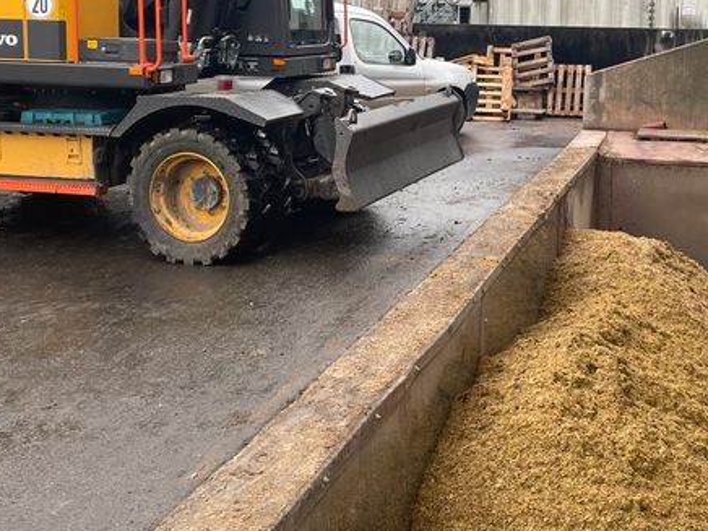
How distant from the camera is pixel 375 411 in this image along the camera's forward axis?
11.7 ft

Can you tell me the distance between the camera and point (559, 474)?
3.73 m

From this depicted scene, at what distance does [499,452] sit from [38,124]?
190 inches

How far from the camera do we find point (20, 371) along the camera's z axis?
5204mm

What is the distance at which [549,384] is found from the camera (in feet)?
13.9

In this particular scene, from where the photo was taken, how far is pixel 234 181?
697 cm

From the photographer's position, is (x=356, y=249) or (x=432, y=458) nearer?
(x=432, y=458)

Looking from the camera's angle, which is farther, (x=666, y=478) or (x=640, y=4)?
(x=640, y=4)

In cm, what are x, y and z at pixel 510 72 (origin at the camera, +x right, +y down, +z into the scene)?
(245, -302, 1688)

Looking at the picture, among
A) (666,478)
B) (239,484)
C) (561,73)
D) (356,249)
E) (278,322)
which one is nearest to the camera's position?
(239,484)

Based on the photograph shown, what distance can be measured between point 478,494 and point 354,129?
12.1 feet

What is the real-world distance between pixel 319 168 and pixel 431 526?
13.9 feet

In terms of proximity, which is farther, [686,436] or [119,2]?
[119,2]

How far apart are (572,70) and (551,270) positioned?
11080mm

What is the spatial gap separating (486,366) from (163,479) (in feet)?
4.83

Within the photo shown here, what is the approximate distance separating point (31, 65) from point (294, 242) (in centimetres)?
209

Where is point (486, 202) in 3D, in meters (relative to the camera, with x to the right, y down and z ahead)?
(1.13, -0.54, 9.32)

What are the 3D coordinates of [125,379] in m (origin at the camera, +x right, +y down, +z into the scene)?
(-0.99, 0.49, 5.07)

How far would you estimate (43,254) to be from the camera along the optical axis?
7.50 metres

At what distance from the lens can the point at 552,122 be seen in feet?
53.9

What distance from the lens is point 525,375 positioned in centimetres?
440

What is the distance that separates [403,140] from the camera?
7.95 m

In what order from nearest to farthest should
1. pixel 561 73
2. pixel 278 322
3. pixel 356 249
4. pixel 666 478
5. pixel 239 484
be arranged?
pixel 239 484
pixel 666 478
pixel 278 322
pixel 356 249
pixel 561 73
